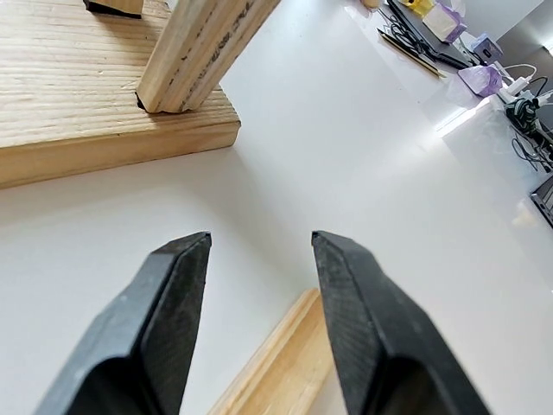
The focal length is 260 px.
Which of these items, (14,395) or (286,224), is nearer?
(14,395)

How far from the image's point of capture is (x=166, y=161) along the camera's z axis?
0.170m

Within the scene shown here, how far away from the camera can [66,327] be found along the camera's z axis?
4.34 inches

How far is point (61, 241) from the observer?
0.123 meters

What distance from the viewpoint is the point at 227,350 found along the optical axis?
13.5 cm

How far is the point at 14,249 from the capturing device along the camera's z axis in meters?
0.113

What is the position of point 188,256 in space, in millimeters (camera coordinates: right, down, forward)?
(-24, 10, 77)

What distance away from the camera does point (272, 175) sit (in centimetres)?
20.9

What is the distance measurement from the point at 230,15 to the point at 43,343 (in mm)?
157

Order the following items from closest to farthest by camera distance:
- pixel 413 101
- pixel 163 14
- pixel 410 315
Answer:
pixel 410 315, pixel 163 14, pixel 413 101

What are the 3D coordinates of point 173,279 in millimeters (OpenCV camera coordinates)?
(-25, 14, 66)

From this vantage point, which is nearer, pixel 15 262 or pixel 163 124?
pixel 15 262

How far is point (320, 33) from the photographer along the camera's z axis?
0.390 meters

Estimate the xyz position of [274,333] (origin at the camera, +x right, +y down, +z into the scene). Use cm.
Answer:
(0.1, 6.3, 15.0)

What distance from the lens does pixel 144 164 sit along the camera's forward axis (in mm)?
162

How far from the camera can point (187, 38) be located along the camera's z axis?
0.118 meters

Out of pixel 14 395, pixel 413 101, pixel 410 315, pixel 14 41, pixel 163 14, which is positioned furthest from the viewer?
pixel 413 101

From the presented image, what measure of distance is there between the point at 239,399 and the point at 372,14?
2.464 feet

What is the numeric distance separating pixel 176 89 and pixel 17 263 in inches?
4.38

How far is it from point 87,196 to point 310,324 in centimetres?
14.4

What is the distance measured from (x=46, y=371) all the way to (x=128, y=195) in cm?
8.7

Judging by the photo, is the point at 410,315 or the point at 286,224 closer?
the point at 410,315

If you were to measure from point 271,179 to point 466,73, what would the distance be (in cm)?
85.2
